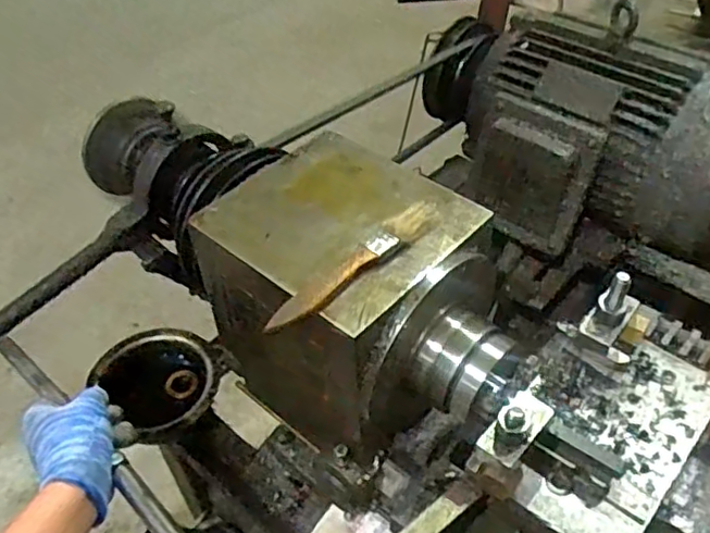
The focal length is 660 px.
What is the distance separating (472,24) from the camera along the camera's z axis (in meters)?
0.790

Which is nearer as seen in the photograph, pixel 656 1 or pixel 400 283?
pixel 400 283

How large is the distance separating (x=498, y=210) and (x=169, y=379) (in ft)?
1.302

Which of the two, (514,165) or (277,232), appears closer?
(277,232)

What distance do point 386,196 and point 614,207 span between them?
291 millimetres

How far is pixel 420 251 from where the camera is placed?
460 mm

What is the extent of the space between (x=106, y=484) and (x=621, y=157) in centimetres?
54.5

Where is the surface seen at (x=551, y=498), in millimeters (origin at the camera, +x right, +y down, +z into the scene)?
(129, 153, 435)

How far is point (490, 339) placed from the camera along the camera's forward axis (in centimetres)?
46.9

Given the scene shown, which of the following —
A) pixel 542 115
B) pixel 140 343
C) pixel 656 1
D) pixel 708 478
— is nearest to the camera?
pixel 708 478

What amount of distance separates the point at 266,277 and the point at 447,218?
14.0 centimetres

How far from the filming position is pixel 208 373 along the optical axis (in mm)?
696

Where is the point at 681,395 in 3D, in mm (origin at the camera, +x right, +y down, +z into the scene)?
(240, 95, 486)

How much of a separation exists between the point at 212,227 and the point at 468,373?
0.210 meters

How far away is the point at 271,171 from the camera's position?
0.535m

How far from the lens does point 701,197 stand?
1.978 ft

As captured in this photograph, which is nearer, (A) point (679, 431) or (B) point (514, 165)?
(A) point (679, 431)

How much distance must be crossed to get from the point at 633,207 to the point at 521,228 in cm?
11.0

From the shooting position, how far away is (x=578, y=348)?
0.506 metres

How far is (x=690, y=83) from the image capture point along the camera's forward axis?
62.7 centimetres

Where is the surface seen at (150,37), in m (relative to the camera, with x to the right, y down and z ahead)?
(-0.439, -0.491, 1.419)

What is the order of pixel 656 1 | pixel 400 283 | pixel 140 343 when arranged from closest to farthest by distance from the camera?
1. pixel 400 283
2. pixel 140 343
3. pixel 656 1

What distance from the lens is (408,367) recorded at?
0.466 meters
